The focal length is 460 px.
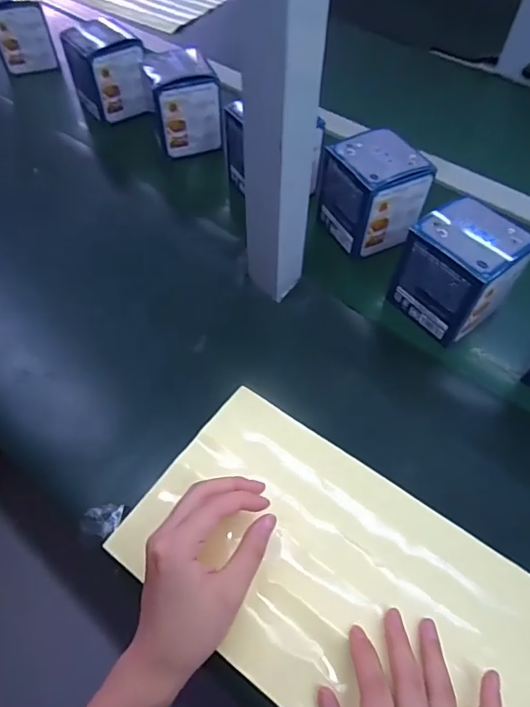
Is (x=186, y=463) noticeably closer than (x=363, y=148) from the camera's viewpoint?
Yes

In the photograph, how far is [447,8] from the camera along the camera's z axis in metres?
0.748

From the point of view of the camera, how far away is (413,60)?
0.830 metres

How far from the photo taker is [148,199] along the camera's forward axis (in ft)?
2.251

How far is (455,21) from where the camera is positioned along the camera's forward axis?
0.749 meters

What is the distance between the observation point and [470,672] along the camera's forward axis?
295 mm

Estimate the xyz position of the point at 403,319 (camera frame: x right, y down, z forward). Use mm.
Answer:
(140, -35, 467)

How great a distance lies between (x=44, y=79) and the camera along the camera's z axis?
0.747 meters

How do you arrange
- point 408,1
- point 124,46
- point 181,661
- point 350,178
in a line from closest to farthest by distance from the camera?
point 181,661 < point 350,178 < point 124,46 < point 408,1

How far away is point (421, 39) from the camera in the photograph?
0.803 meters

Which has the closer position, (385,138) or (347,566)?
(347,566)

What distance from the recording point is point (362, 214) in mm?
458

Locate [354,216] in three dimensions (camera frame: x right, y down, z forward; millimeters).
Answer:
(91, -139, 471)

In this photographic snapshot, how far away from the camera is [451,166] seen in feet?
2.012

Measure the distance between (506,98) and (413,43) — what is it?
8.00 inches

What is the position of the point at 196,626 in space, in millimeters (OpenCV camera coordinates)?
(-39, 156, 264)

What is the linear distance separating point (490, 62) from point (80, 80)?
0.633m

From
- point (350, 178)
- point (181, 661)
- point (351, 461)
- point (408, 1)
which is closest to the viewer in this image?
point (181, 661)

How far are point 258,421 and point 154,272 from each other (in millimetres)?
416

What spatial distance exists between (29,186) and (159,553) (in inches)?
24.41

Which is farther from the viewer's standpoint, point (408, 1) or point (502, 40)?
point (408, 1)

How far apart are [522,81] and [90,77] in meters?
0.643

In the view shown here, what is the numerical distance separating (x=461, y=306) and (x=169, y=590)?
12.43 inches
